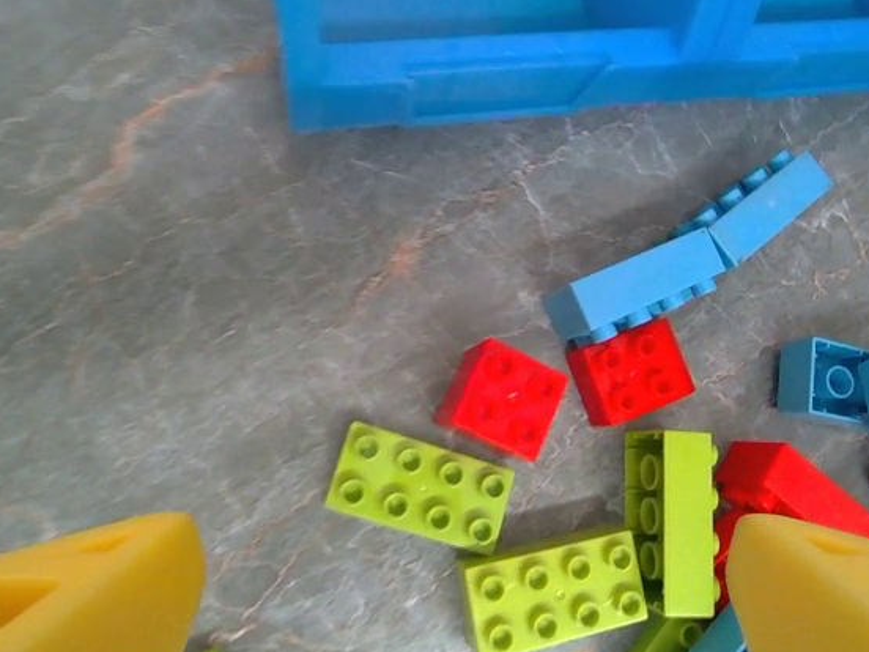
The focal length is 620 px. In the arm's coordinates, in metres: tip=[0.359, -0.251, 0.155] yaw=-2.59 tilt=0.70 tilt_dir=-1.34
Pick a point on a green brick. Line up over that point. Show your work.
Green brick: at (395, 481)
Spot straight below the gripper: (375, 486)
Error right in the picture ≈ 0.008 m
Error up in the picture ≈ 0.002 m
Picture right, in the arm's axes = (cos(yaw), sin(yaw)) = (cos(-2.59), sin(-2.59)) = (-0.852, -0.524)
Picture up, in the arm's axes = (-sin(yaw), cos(yaw)) = (0.524, -0.852)
Move = error right × picture right + error up × picture up = 0.008 × (-0.852, -0.524) + 0.002 × (0.524, -0.852) = (-0.006, -0.006) m
Target = tip + move = (0.359, -0.251) + (-0.006, -0.006) = (0.353, -0.257) m
Length of the move = √((-0.006)² + (-0.006)²) = 0.008 m
Already lined up (within 0.02 m)? 0.008 < 0.02, so yes
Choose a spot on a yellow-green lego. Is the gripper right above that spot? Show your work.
Yellow-green lego: at (673, 500)
Spot straight below the gripper: (375, 486)
Error right in the picture ≈ 0.103 m
Error up in the picture ≈ -0.006 m
Picture right, in the arm's axes = (cos(yaw), sin(yaw)) = (cos(-2.59), sin(-2.59)) = (-0.852, -0.524)
Picture up, in the arm's axes = (-sin(yaw), cos(yaw)) = (0.524, -0.852)
Move = error right × picture right + error up × picture up = 0.103 × (-0.852, -0.524) + (-0.006) × (0.524, -0.852) = (-0.091, -0.049) m
Target = tip + move = (0.359, -0.251) + (-0.091, -0.049) = (0.268, -0.300) m
Length of the move = √((-0.091)² + (-0.049)²) = 0.103 m
Lined up (within 0.02 m)? 0.103 ≥ 0.02, so no
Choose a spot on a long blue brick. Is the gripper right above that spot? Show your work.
Long blue brick: at (616, 300)
Spot straight below the gripper: (375, 486)
Error right in the picture ≈ 0.085 m
Error up in the picture ≈ 0.066 m
Picture right, in the arm's axes = (cos(yaw), sin(yaw)) = (cos(-2.59), sin(-2.59)) = (-0.852, -0.524)
Picture up, in the arm's axes = (-sin(yaw), cos(yaw)) = (0.524, -0.852)
Move = error right × picture right + error up × picture up = 0.085 × (-0.852, -0.524) + 0.066 × (0.524, -0.852) = (-0.038, -0.101) m
Target = tip + move = (0.359, -0.251) + (-0.038, -0.101) = (0.321, -0.352) m
Length of the move = √((-0.038)² + (-0.101)²) = 0.108 m
Lined up (within 0.02 m)? 0.108 ≥ 0.02, so no
